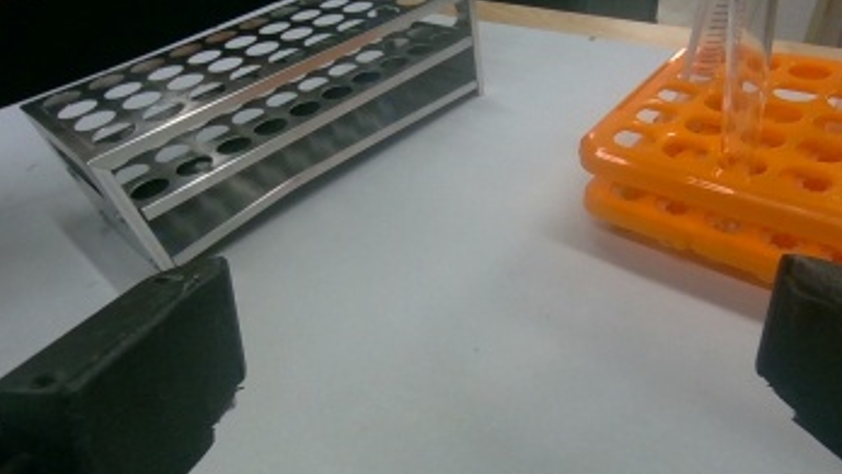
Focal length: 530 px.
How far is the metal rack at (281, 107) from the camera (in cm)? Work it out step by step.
True size ≈ 24.6 cm
Edge pixels: (85, 191), (475, 34)
Size in the image = √((475 - 85)² + (191 - 34)²) = 420 px
Distance = focal length × true size / size in the image = 530 × 24.6 / 420 = 31.0 cm
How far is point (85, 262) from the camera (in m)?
0.292
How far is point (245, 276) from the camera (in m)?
0.266
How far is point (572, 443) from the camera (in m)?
0.180
